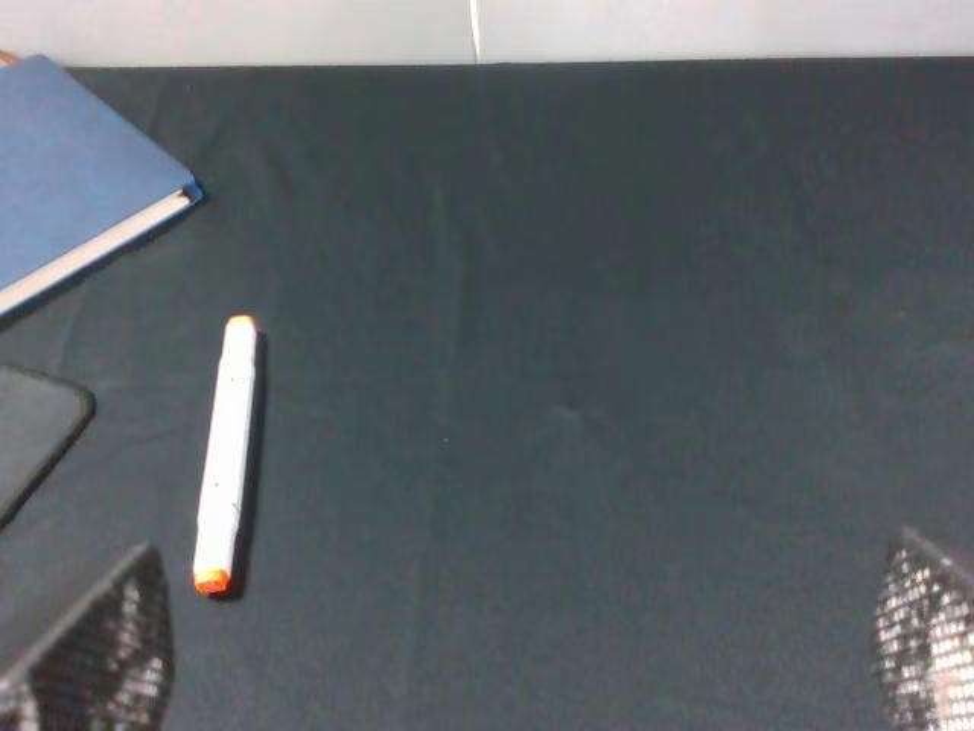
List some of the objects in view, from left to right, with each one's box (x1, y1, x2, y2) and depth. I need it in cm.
- blue book: [0, 56, 201, 315]; 56.4 cm
- white marker pen: [193, 315, 257, 594]; 42.1 cm

